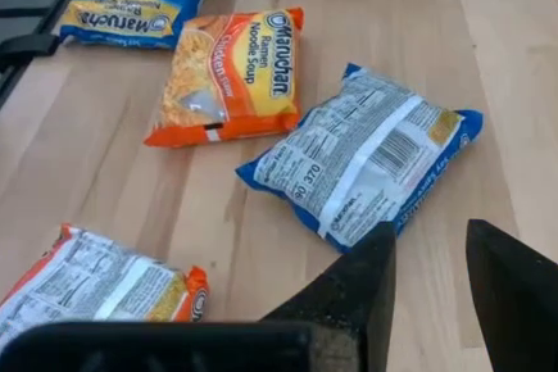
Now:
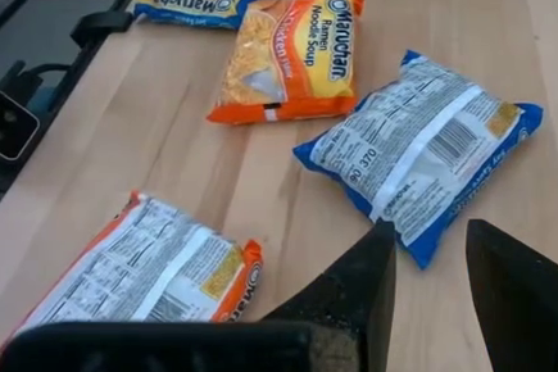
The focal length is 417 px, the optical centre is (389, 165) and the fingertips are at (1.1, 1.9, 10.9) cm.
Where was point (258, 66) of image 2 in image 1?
[197, 86]
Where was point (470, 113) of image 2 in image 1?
[411, 123]
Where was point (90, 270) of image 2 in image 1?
[15, 314]
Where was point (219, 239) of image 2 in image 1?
[161, 268]
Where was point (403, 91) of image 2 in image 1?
[344, 105]
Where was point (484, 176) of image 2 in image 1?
[428, 184]
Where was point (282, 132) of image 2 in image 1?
[225, 153]
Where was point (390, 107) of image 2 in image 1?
[332, 121]
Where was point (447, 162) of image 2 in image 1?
[390, 173]
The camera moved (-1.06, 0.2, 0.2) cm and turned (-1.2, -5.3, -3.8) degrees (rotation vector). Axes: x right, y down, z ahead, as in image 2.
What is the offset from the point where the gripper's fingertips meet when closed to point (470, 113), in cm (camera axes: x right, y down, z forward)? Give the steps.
Match in image 1: (411, 123)
Lens distortion: small
With the camera's turn undone = (411, 123) rotated by (1.2, 5.3, 3.8) degrees = (453, 117)
Parallax in x = 453 - 470 = -17 px
Pixels from centre = 453 - 389 = 64 px
Depth = (focal length * move right - pixels from centre * move ahead) / parallax = (417 * (-1.06) - 64 * 0.2) / (-17) = (-442.02 - 12.8) / (-17) = -454.82 / (-17) = 26.8 cm
Right of the camera = (x - centre x) * depth / focal length = (470 - 389) * 26.8 / 417 = 5.2 cm
Down from the camera = (y - centre y) * depth / focal length = (113 - 165) * 26.8 / 417 = -3.3 cm
Offset = (right, down, depth) - fingertips = (5.2, -3.3, 26.8) - (1.1, 1.9, 10.9) = (4.1, -5.2, 15.9) cm
Would the fingertips close on that exact spot? no
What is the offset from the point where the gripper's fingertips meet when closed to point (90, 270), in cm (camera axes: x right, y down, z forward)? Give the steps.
Match in image 1: (15, 314)
Lens distortion: small
With the camera's turn undone = (15, 314) rotated by (1.2, 5.3, 3.8) degrees = (74, 272)
Parallax in x = 74 - 90 = -16 px
Pixels from centre = 74 - 389 = -315 px
Depth = (focal length * move right - pixels from centre * move ahead) / parallax = (417 * (-1.06) - (-315) * 0.2) / (-16) = (-442.02 - (-63)) / (-16) = -379.02 / (-16) = 23.7 cm
Right of the camera ≈ -17.2 cm
Down from the camera ≈ 6.0 cm
Offset = (right, down, depth) - fingertips = (-17.2, 6.0, 23.7) - (1.1, 1.9, 10.9) = (-18.3, 4.1, 12.8) cm
Would the fingertips close on that exact spot? no
